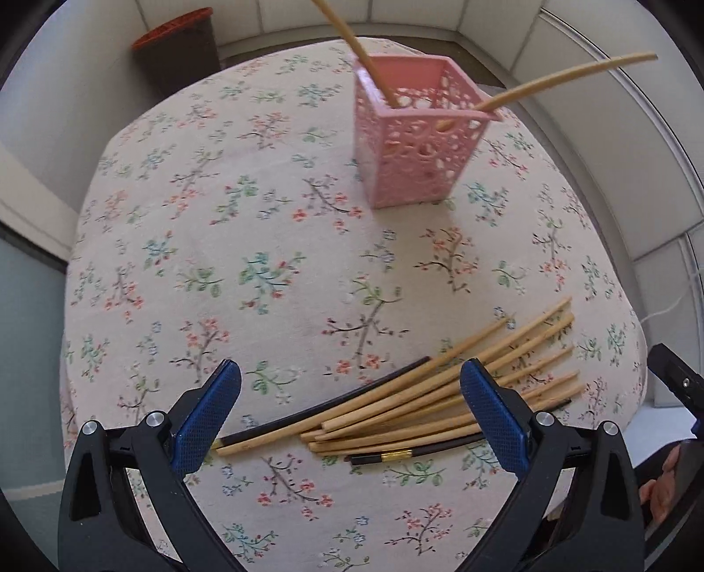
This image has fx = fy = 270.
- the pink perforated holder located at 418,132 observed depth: 130 mm
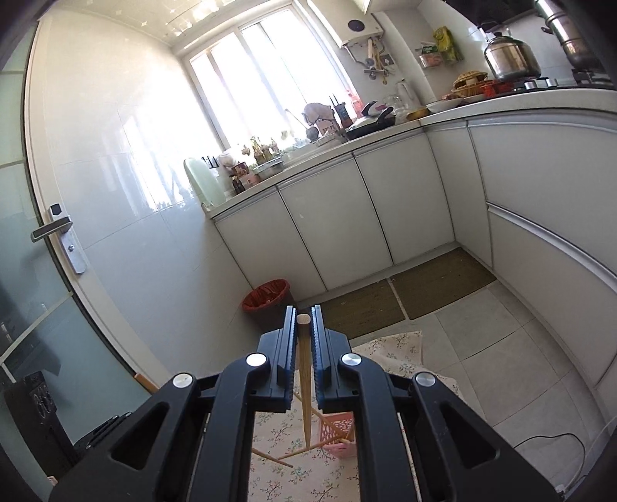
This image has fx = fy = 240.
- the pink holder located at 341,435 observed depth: 353 mm
